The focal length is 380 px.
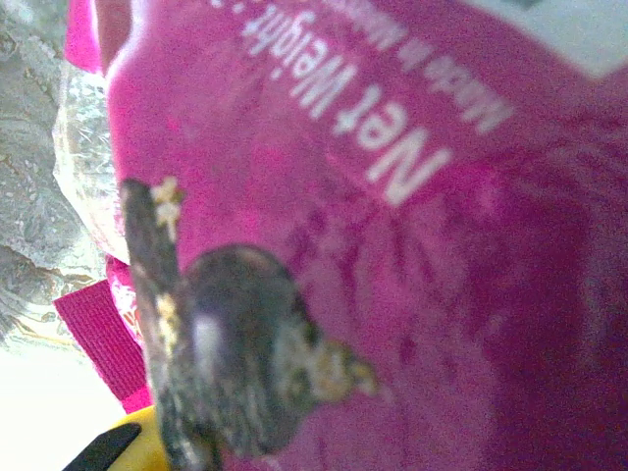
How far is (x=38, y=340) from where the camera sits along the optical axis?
23.5cm

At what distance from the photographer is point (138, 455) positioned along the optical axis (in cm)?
5.6

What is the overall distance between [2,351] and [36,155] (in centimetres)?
12.5

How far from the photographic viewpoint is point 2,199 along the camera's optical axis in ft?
0.758

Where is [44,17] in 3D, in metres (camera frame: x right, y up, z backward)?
(-0.156, 0.126, -0.220)

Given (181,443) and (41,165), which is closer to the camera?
(181,443)

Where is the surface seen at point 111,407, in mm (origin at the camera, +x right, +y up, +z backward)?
(-124, -105, -231)

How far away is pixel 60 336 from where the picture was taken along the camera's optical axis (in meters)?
0.233

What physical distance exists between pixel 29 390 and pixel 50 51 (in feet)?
0.676

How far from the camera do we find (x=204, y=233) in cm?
4.6

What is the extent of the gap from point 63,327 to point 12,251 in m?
0.056

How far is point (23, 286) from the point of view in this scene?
9.18 inches

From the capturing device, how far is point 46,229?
22.9 centimetres

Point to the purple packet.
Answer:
(392,245)

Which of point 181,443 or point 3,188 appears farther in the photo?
point 3,188

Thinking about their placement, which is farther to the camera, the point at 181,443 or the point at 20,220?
the point at 20,220

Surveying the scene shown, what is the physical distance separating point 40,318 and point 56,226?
0.059m

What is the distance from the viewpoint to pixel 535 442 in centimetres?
3.5
